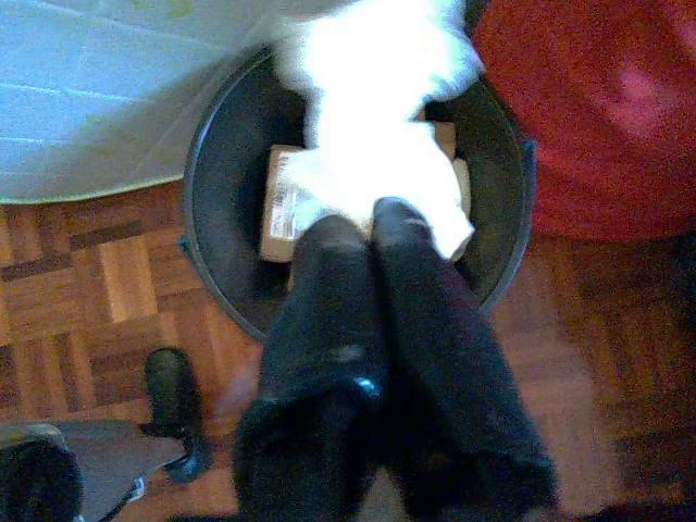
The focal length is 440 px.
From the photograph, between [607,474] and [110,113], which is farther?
[607,474]

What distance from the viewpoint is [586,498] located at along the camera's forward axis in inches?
24.64

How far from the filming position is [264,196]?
0.504 metres

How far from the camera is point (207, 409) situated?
659 mm

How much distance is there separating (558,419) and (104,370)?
0.683 meters

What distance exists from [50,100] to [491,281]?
16.79 inches

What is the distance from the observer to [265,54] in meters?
0.389

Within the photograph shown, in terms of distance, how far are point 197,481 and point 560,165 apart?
641mm

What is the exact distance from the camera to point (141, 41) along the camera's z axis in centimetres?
34.5

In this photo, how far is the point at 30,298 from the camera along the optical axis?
2.249 ft

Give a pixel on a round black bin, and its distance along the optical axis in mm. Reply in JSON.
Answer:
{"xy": [218, 196], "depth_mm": 432}

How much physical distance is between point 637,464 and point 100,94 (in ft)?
2.676

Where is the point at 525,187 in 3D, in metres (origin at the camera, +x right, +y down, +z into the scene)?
(0.150, -0.058, 0.362)

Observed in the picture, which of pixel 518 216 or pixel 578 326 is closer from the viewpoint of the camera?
pixel 518 216

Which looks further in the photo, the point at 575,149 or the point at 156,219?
the point at 156,219

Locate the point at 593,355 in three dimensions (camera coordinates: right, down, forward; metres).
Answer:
(0.360, 0.141, 0.628)

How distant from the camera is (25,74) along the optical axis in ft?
1.153

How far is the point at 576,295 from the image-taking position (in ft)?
2.063

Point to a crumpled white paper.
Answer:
[370,120]
